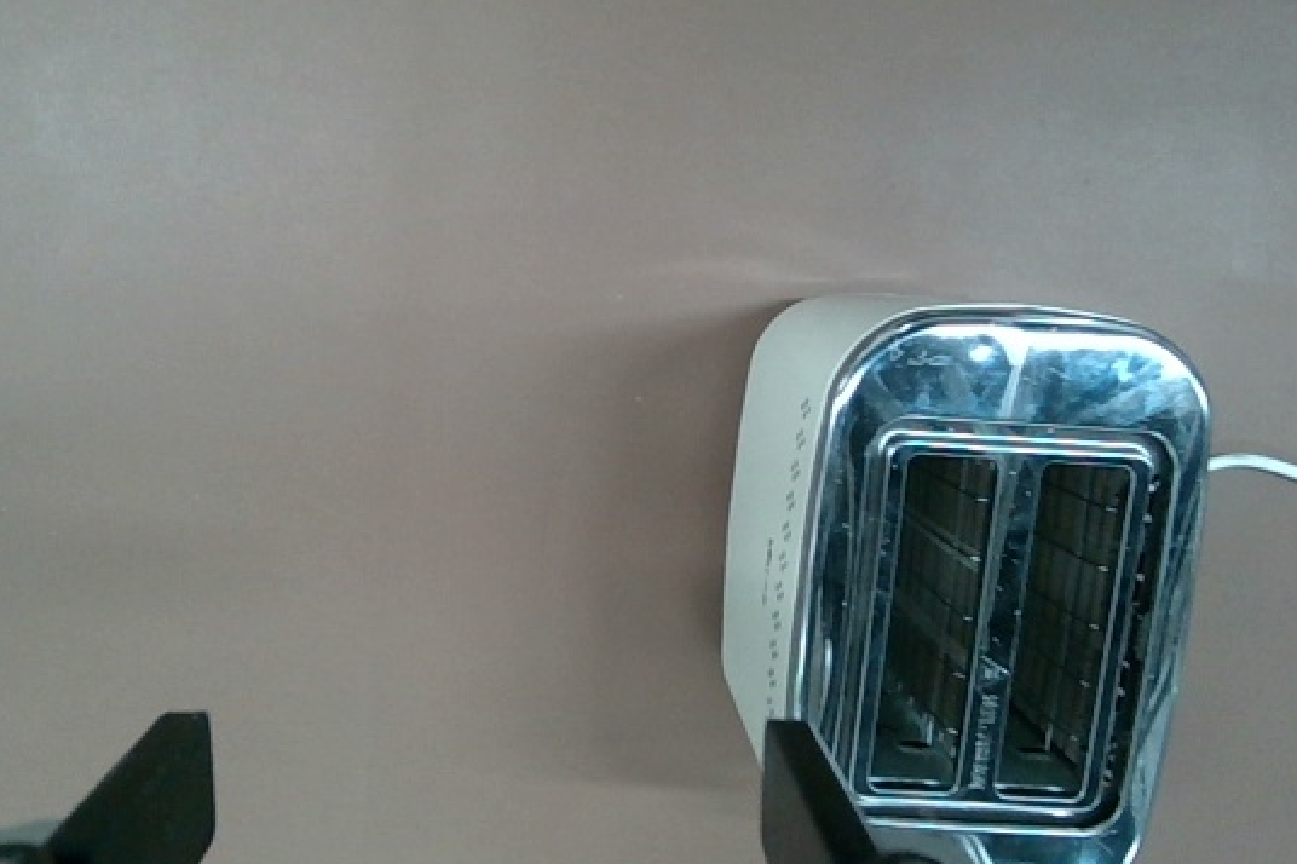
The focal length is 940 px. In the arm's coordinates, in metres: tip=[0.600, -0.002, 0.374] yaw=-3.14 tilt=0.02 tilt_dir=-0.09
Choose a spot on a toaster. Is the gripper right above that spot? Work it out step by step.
Toaster: pixel (986, 591)
Spot straight below the gripper: (542, 427)
Offset right in the picture ≈ 0.175 m
Offset up in the picture ≈ -0.039 m
Picture right, in the arm's axes = (cos(yaw), sin(yaw)) = (cos(-3.14), sin(-3.14)) = (-1.000, -0.002)
Picture up, in the arm's axes = (-sin(yaw), cos(yaw)) = (0.002, -1.000)
Move = offset right · picture right + offset up · picture up = 0.175 · (-1.000, -0.002) + (-0.039) · (0.002, -1.000) = (-0.175, 0.039) m
Goal = tip + move = (0.600, -0.002) + (-0.175, 0.039) = (0.425, 0.037) m
Length of the move = √((-0.175)² + 0.039²) = 0.179 m
Lined up (within 0.02 m)? 0.179 ≥ 0.02, so no
